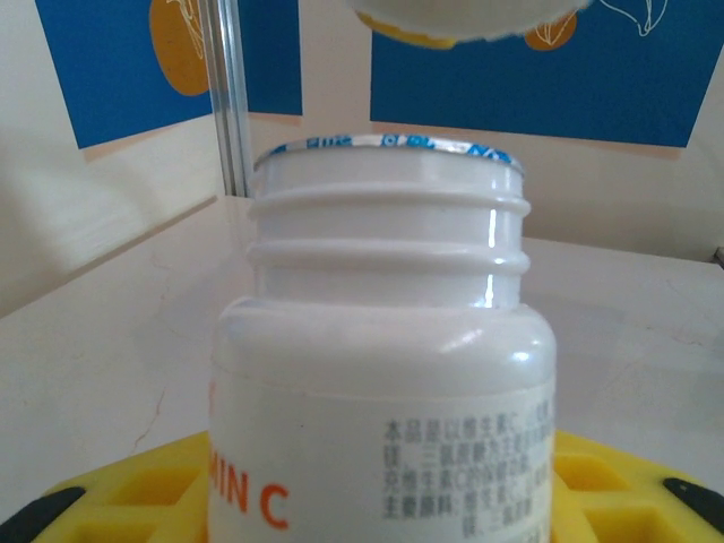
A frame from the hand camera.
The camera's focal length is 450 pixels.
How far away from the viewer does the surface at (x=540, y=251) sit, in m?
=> Its depth is about 0.57 metres.
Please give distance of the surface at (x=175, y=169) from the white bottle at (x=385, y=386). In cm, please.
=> That's roughly 68 centimetres.
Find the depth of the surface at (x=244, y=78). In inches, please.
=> Its depth is about 28 inches.
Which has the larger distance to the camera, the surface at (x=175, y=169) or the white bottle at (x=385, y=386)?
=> My answer is the surface at (x=175, y=169).
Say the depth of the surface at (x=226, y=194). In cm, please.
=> Depth: 77 centimetres.
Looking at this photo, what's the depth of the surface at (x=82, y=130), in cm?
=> Around 49 centimetres.
